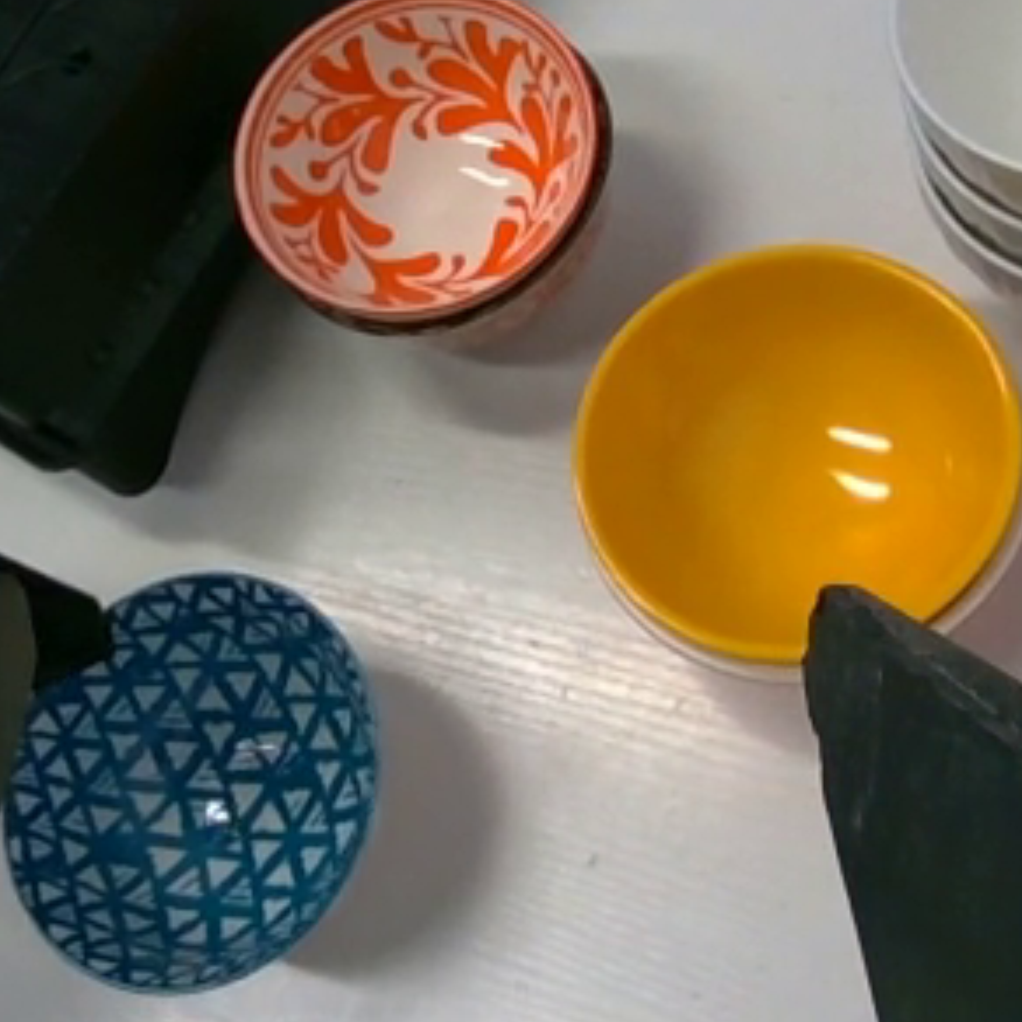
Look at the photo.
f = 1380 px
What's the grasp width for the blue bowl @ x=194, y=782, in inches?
Measured across, the blue bowl @ x=194, y=782 comes to 4.6 in.
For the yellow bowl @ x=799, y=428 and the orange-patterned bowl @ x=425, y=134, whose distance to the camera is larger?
Between the orange-patterned bowl @ x=425, y=134 and the yellow bowl @ x=799, y=428, the one that lies farther from the camera is the orange-patterned bowl.
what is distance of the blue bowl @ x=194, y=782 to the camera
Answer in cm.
In this image, the depth of the blue bowl @ x=194, y=782 is roughly 41.0 cm.
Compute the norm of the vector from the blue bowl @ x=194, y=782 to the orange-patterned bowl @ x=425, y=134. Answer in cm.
The blue bowl @ x=194, y=782 and the orange-patterned bowl @ x=425, y=134 are 22.4 cm apart.
